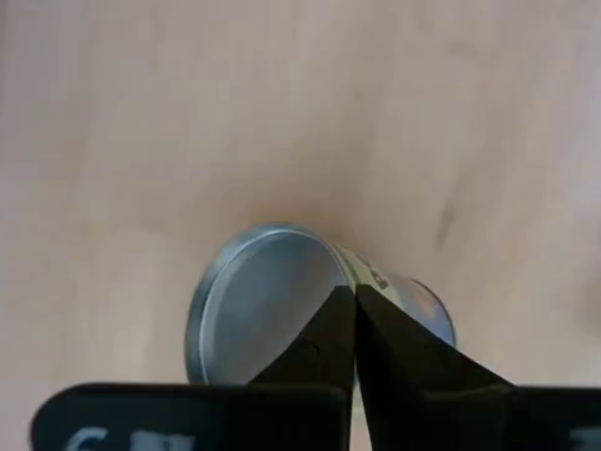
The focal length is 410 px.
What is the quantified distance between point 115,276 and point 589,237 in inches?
10.13

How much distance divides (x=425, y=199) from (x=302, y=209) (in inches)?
2.55

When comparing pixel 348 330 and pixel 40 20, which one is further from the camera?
pixel 40 20

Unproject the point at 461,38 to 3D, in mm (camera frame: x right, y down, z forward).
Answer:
(80, -93, 199)

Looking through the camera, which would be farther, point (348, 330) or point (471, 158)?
point (471, 158)

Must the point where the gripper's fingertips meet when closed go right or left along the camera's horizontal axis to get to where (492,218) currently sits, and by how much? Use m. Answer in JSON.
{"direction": "right", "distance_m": 0.090}

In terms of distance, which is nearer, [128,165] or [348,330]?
[348,330]

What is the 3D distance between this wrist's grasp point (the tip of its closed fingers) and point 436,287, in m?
0.127

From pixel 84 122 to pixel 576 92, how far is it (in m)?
0.250

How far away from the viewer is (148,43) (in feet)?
0.652

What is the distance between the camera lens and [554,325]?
224 mm

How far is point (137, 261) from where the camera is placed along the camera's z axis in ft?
0.710

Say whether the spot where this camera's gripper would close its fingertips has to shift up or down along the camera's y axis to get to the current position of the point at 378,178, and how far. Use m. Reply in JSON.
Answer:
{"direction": "up", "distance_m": 0.045}

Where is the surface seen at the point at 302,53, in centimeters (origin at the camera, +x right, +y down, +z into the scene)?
(0.1, -8.5, 20.0)

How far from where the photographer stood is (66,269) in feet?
0.712

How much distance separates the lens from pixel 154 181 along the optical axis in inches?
8.26

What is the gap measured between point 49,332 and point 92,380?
3.5cm

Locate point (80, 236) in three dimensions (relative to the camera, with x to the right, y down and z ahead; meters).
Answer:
(-0.115, 0.006, 0.214)

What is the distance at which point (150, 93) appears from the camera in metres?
0.203

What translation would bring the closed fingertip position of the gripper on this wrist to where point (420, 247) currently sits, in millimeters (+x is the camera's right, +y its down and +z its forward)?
(51, -8, 107)

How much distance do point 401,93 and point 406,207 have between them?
0.190ft

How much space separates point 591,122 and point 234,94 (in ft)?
0.606

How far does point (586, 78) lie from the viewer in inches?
7.95

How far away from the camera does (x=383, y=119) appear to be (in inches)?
8.08

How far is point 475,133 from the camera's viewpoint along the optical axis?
0.206 meters
